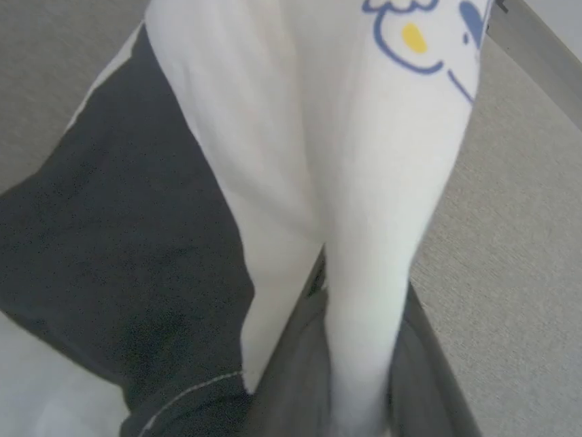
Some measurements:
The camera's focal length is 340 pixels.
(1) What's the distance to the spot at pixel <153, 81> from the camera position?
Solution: That's 6.2 inches.
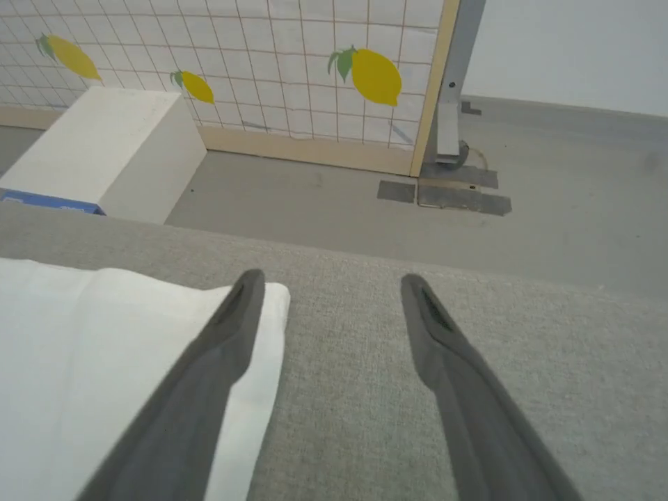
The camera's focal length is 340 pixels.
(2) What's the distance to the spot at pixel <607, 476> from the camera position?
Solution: That's 5.0 inches.
